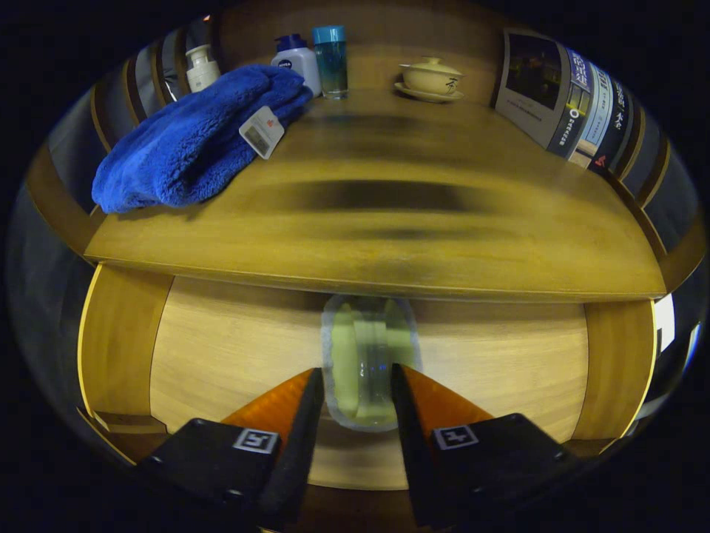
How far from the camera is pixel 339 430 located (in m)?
0.158

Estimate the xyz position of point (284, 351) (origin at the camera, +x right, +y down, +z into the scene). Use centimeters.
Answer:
(-6.2, 8.5, 19.4)

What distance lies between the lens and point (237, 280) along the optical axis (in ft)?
0.374

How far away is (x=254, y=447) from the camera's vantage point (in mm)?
49

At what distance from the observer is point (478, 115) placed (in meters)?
0.232

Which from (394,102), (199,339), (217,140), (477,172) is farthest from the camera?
(394,102)

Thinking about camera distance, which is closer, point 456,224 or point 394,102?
point 456,224

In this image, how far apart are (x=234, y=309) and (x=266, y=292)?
0.126 feet

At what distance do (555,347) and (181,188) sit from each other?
0.353 meters

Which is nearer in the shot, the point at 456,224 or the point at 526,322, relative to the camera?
the point at 456,224

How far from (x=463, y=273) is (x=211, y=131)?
166mm

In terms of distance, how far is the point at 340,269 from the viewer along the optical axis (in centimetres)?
11.0

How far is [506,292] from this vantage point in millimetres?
100

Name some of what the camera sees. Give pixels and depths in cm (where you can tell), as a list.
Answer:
- wooden countertop (380, 222): 12.5 cm
- clear bottle (369, 363)

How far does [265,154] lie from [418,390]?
203 millimetres

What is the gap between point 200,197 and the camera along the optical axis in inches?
4.72

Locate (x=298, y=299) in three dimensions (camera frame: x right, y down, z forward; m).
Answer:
(-0.051, 0.034, 0.214)

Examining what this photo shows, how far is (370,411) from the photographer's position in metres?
0.128
